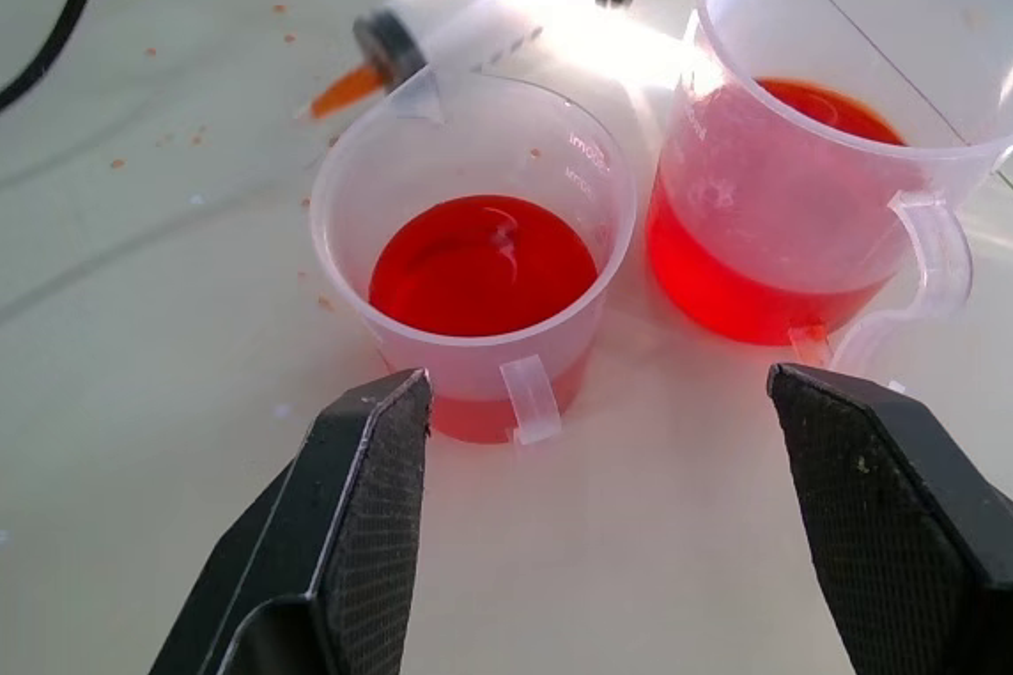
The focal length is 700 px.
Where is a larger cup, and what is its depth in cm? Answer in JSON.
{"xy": [783, 243], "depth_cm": 19.5}
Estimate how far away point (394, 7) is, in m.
0.187
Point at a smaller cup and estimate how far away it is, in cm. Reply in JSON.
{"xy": [452, 137], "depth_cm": 19.4}
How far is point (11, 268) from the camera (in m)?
0.242
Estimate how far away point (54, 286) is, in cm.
24.0
